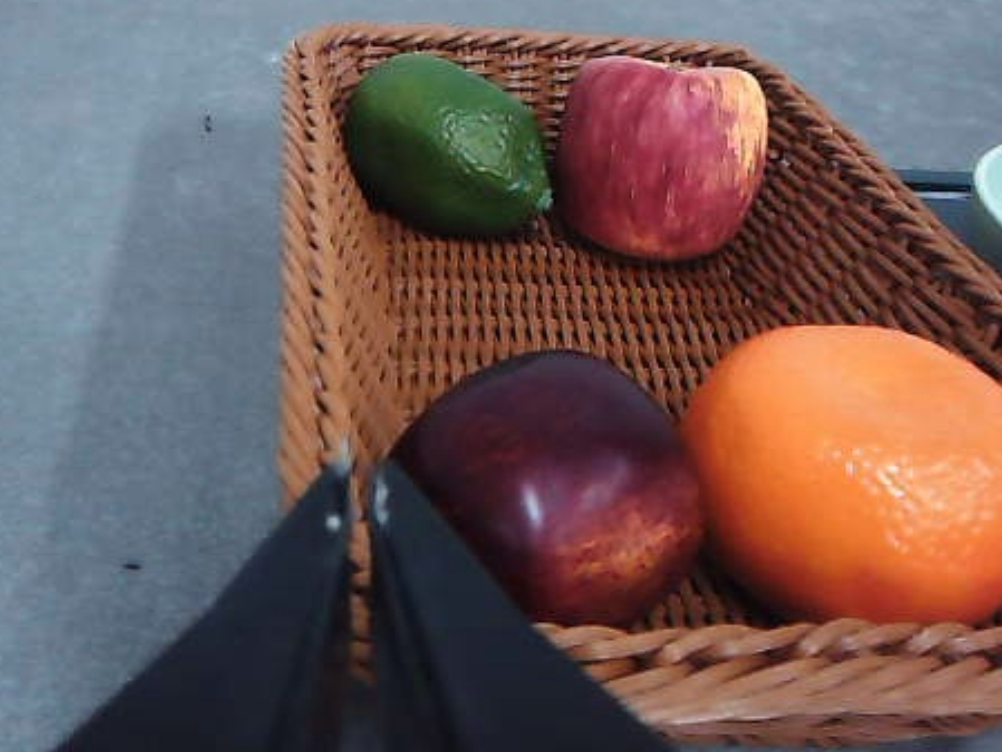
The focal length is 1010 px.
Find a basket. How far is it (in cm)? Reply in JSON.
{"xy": [393, 309], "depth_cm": 33.4}
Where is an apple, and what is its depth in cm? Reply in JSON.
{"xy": [661, 150], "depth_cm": 33.2}
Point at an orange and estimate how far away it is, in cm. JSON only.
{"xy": [873, 476], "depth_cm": 20.8}
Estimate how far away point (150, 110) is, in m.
0.475
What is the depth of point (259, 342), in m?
0.336
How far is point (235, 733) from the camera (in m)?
0.073
